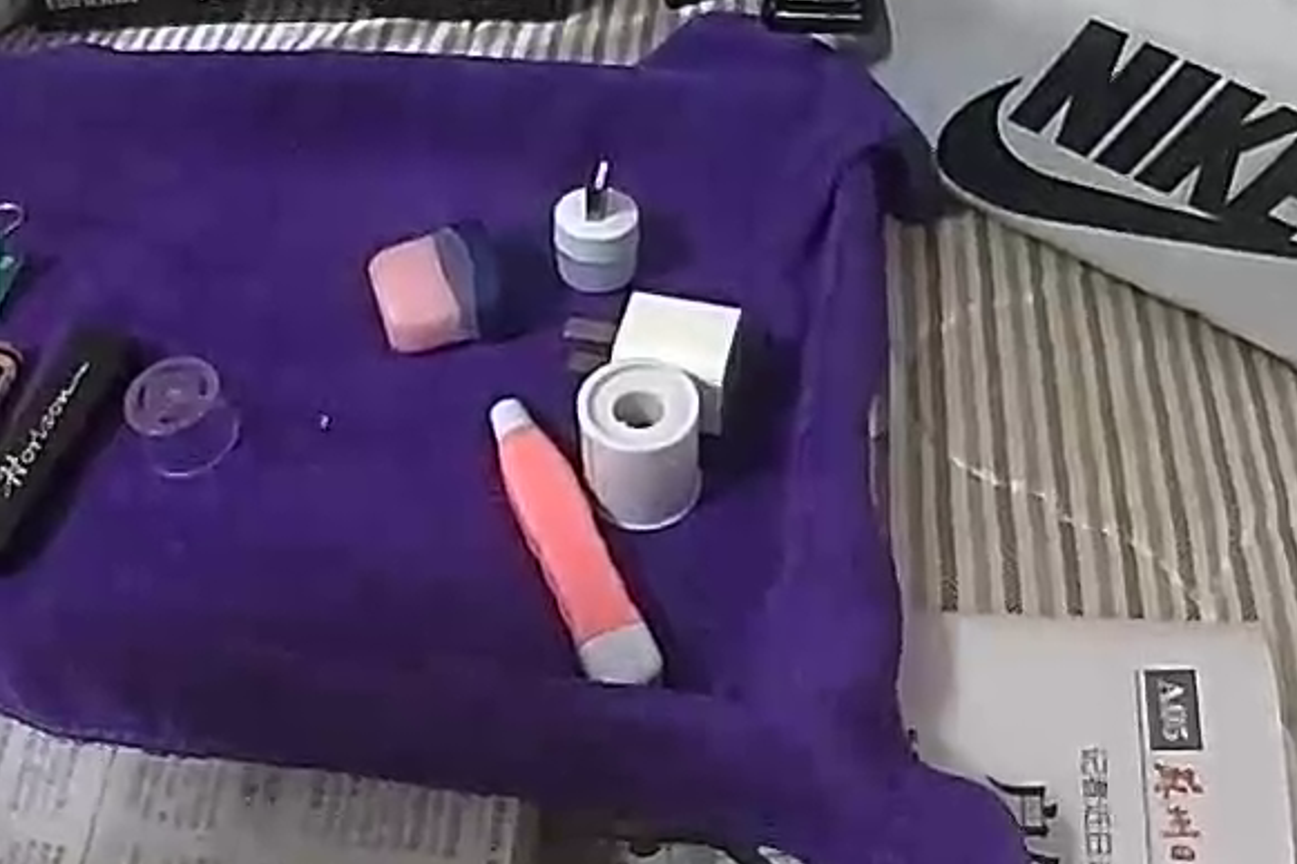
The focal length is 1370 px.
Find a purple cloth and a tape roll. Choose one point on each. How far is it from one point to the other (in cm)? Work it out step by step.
Purple cloth: at (329, 606), depth ≈ 32.3 cm
Tape roll: at (639, 405), depth ≈ 32.7 cm
Gap in the image plane ≈ 8.9 cm
Depth gap = 32.7 − 32.3 = 0.4 cm
Straight-line distance = √(gap in the image plane² + depth gap²) = √(8.9² + 0.4²) = 8.9 cm
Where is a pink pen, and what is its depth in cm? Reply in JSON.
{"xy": [552, 514], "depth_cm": 32.4}
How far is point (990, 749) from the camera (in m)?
0.302
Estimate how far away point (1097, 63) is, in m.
0.327
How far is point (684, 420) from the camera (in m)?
0.317
